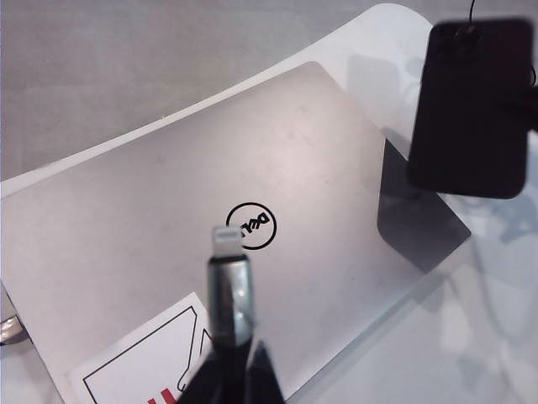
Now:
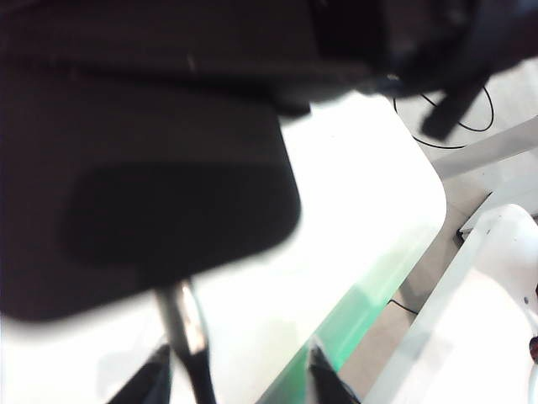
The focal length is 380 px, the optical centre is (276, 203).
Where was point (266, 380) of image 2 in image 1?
out of view
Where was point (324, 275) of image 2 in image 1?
out of view
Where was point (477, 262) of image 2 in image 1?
out of view
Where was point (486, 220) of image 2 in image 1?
out of view
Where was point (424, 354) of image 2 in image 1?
out of view
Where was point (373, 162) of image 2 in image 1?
out of view
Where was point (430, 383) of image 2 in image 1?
out of view
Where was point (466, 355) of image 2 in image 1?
out of view
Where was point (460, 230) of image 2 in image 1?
out of view
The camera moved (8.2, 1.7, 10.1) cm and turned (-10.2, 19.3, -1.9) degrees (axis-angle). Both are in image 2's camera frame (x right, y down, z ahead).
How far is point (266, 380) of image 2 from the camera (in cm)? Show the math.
In image 1: out of view, so can't triangulate
Depth ~ 26.0 cm
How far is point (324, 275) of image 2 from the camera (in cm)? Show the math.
In image 1: out of view, so can't triangulate
Depth ~ 30.6 cm
